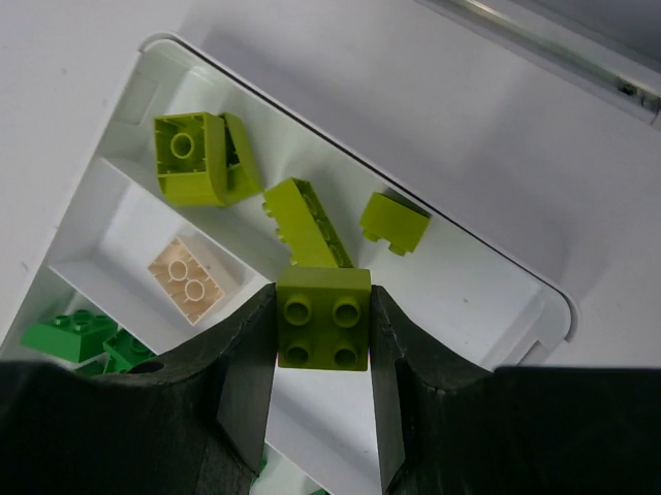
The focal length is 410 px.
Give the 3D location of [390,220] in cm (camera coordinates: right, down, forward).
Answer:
(2.6, -1.3, 20.4)

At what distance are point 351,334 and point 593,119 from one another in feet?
0.585

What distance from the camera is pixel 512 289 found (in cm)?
22.4

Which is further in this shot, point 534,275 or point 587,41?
point 587,41

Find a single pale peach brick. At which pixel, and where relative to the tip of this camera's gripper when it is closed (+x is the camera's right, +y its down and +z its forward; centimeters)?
[186, 281], offset (-8.7, 0.3, 9.7)

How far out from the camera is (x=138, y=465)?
0.053 meters

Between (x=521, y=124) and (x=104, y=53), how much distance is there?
0.893ft

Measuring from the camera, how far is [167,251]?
0.245 m

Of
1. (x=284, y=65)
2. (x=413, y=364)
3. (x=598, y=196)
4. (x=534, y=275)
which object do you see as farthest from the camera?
(x=284, y=65)

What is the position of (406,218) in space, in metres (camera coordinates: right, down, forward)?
(0.034, -0.014, 0.202)

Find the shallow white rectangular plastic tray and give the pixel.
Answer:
(553,309)

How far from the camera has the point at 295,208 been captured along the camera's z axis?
0.701 ft

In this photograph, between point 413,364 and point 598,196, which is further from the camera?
point 598,196

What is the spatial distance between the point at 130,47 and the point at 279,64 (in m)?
0.108

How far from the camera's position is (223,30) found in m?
0.253

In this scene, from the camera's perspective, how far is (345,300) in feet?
0.422

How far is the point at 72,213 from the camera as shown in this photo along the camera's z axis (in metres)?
0.246

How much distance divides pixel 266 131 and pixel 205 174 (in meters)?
0.056

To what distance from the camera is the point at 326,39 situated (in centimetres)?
23.8
